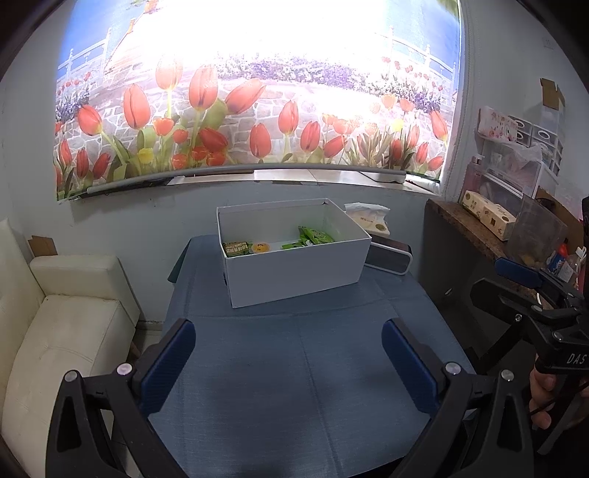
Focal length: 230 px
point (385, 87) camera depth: 20 inches
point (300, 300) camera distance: 18 inches
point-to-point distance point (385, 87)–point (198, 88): 22 inches
